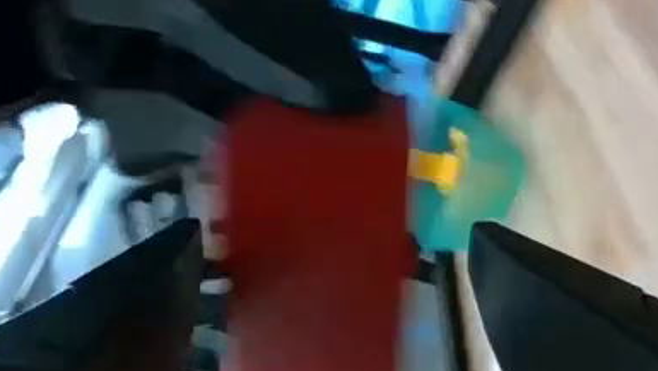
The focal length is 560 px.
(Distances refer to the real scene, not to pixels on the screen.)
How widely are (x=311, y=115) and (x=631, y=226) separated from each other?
0.38 metres

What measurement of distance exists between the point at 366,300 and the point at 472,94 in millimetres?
652

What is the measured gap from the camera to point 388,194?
88 mm

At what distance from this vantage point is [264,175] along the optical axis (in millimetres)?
88

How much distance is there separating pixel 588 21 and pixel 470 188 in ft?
0.61

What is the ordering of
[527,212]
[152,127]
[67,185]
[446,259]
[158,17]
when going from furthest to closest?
[67,185]
[446,259]
[527,212]
[152,127]
[158,17]

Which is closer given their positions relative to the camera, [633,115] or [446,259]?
[633,115]

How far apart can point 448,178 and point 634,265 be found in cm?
21.6

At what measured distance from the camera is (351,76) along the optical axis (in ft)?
0.30

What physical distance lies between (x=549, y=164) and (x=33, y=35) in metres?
0.47

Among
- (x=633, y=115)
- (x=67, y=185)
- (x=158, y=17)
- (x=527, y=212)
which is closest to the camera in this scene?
(x=158, y=17)

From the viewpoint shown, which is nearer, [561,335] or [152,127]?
[561,335]

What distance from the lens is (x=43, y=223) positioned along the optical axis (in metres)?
3.90

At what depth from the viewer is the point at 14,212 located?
3787 mm

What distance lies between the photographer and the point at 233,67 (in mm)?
101

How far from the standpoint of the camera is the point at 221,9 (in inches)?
4.09

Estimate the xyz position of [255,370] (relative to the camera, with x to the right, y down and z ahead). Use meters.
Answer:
(-0.013, 0.032, 0.098)

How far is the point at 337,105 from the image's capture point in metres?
0.09

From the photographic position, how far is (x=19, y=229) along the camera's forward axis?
12.416 feet

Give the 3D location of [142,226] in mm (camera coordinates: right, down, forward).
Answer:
(-60, 13, 174)

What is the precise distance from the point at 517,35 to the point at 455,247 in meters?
0.26

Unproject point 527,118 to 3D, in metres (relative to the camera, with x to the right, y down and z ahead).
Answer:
(0.202, -0.069, 0.579)

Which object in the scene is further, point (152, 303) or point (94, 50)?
point (94, 50)
